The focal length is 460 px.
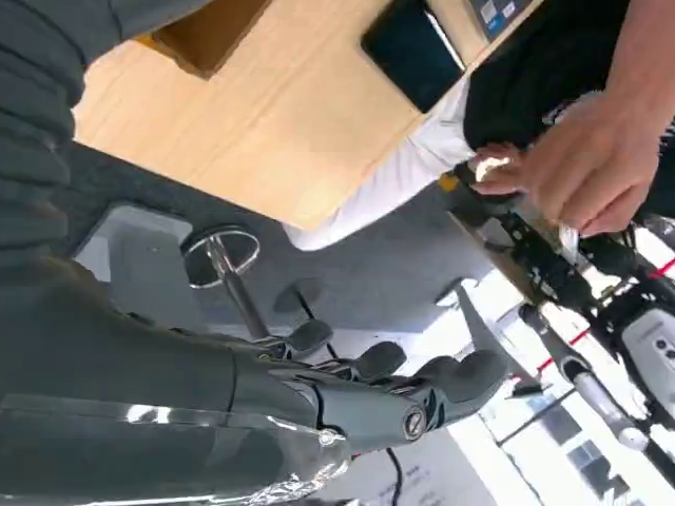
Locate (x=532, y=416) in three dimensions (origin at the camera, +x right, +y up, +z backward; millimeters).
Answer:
(2353, -1984, -5326)

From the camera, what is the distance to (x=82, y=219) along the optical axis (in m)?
1.342

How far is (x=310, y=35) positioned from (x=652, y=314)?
1.562m

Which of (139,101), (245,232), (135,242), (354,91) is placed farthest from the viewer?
(245,232)

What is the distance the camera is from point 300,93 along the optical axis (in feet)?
1.545

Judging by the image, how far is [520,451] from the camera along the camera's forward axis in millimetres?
5332

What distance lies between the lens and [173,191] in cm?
143.6

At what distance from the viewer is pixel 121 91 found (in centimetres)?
38.2

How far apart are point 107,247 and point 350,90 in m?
1.170

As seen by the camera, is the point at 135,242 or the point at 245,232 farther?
the point at 245,232

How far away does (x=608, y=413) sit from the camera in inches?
60.38

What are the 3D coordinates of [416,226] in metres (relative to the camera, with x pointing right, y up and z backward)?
(0.443, 0.151, -2.539)

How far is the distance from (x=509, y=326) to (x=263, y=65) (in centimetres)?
545.2

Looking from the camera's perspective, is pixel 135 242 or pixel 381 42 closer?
pixel 381 42

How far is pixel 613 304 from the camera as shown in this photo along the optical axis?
1.688 metres

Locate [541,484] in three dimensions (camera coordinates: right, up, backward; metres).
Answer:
(2.386, -2.711, -5.124)

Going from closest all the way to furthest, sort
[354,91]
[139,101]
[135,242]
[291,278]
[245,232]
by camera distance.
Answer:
1. [139,101]
2. [354,91]
3. [135,242]
4. [245,232]
5. [291,278]

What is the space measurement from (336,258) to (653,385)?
1.453 meters

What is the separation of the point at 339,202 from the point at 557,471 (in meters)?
5.726

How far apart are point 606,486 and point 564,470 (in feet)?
1.451

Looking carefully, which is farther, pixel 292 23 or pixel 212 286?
pixel 212 286

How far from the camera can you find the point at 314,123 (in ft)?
1.677

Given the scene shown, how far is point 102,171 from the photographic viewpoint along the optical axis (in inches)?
49.34
